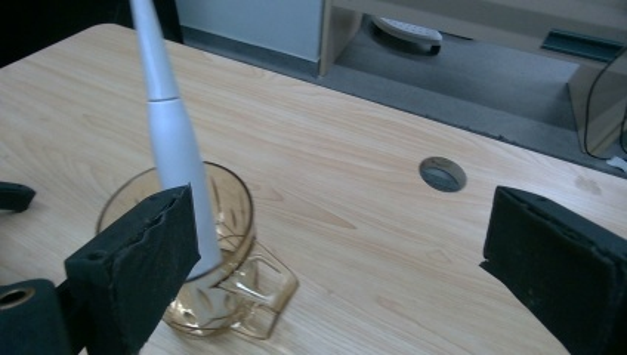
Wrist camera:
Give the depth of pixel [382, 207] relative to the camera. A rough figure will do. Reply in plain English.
Close to 30 cm.
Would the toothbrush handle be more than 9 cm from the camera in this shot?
yes
